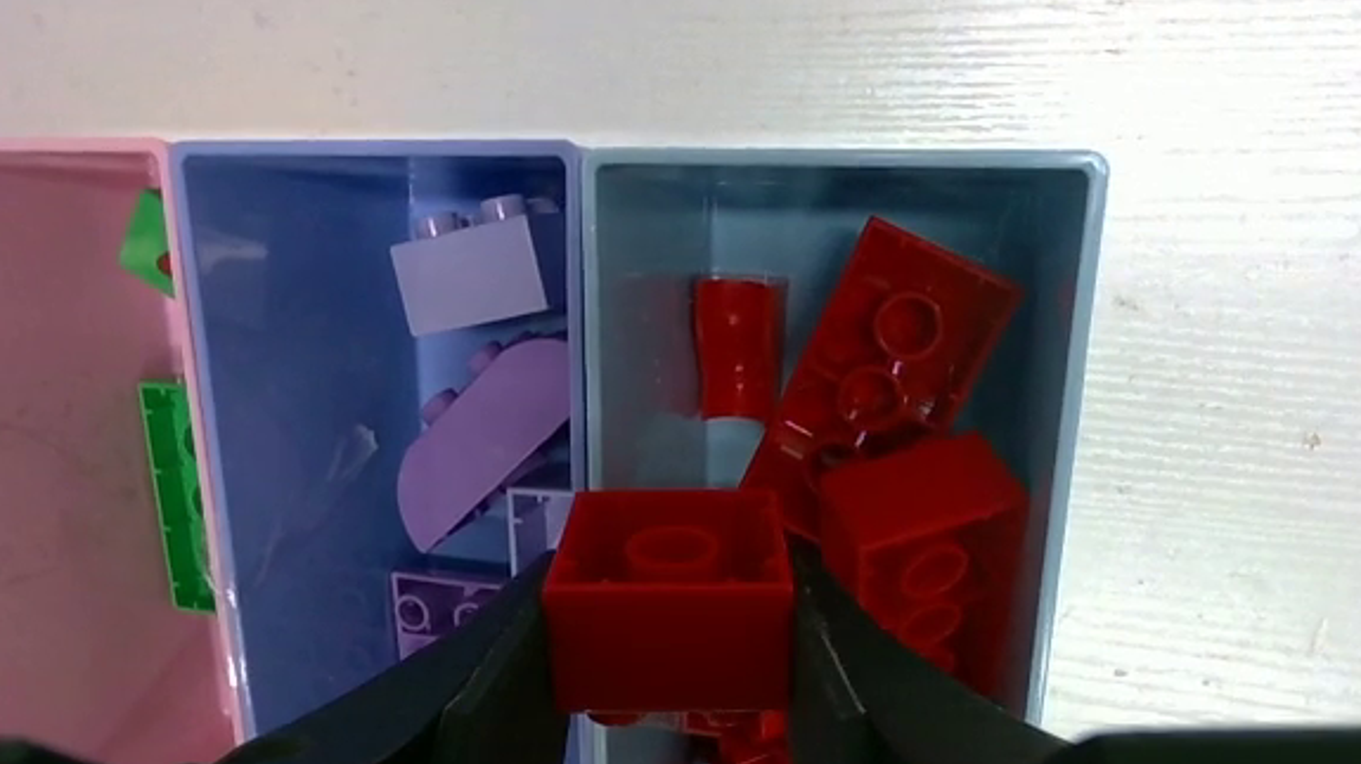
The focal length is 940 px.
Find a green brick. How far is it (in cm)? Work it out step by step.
Location: (164, 398)
Edge pixels: (161, 382), (196, 611)
Size in the image = √((196 − 161)² + (611 − 382)²) = 232 px
Real size ≈ 6.3 cm
Distance from the camera = focal length × real size ÷ size in the image = 940 × 6.3 ÷ 232 = 25.5 cm
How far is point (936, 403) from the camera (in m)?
0.179
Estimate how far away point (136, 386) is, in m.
0.232
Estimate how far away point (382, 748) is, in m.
0.074
